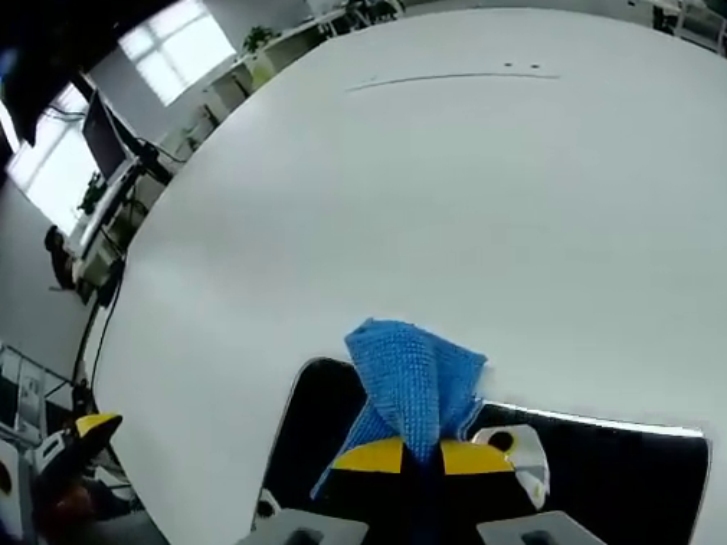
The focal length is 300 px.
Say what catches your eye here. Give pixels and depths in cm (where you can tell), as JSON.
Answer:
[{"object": "mirror", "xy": [605, 488]}, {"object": "blue cloth", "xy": [411, 370], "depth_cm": 10.2}]

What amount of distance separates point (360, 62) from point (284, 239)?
459 millimetres

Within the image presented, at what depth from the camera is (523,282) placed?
147 millimetres

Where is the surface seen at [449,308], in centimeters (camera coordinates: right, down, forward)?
(4.6, 1.9, 15.8)

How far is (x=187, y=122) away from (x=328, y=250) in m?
4.96

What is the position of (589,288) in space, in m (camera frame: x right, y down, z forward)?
(0.120, 0.006, 0.129)

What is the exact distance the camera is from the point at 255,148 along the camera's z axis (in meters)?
0.41

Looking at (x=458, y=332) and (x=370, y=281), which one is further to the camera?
(x=370, y=281)

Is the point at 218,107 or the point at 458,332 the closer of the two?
the point at 458,332

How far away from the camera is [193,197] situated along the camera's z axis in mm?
433

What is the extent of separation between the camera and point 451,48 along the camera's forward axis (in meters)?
0.39

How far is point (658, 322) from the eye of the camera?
100 mm

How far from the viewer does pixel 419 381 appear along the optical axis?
0.328 ft

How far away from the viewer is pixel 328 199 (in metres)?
0.26

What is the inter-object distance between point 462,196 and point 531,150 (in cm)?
7.7

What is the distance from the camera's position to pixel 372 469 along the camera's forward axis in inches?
2.94

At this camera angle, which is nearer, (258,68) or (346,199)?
(346,199)

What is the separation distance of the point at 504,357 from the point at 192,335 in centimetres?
25.6
